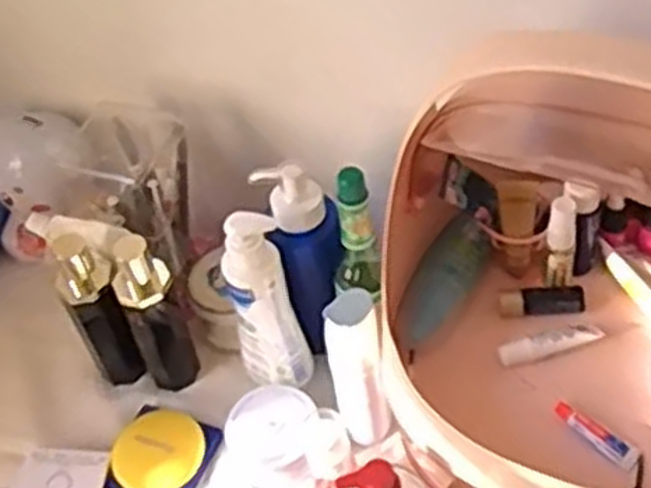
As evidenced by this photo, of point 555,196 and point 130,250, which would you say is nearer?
point 555,196

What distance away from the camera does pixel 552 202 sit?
691 mm

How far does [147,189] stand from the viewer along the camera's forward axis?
2.660 ft

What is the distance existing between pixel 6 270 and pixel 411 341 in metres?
0.480

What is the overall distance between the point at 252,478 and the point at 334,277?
17.9cm

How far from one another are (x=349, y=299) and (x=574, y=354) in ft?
0.557

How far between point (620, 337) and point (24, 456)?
1.683 ft

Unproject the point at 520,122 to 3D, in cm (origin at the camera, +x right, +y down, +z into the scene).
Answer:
(15.6, -9.8, 74.9)

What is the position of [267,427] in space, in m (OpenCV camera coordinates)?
(-0.048, 0.152, 0.805)

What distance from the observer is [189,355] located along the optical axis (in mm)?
896

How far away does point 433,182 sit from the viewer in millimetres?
684

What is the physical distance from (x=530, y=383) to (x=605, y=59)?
25.7cm

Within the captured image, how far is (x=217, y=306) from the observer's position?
0.868 metres

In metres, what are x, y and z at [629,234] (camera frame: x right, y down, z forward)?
(0.244, -0.008, 0.754)

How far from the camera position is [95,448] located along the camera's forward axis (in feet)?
2.816

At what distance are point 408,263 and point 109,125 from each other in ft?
1.011

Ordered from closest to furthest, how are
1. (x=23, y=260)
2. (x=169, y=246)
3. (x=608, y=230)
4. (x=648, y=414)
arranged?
(x=648, y=414) → (x=608, y=230) → (x=169, y=246) → (x=23, y=260)

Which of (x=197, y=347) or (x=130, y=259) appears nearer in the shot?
(x=130, y=259)

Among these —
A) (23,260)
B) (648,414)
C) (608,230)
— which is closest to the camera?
(648,414)

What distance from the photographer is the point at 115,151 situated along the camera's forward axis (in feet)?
2.790

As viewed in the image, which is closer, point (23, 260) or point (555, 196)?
point (555, 196)

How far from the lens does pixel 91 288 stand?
0.802m

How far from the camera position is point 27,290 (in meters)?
0.962
